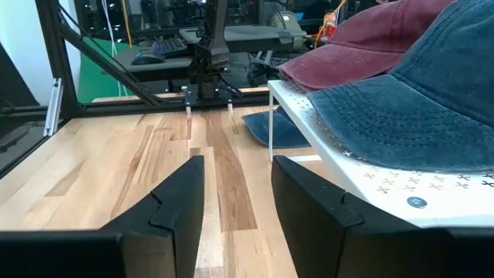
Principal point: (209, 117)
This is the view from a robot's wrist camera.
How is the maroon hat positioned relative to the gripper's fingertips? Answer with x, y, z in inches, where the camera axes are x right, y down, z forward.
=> (6.7, -4.2, 9.2)
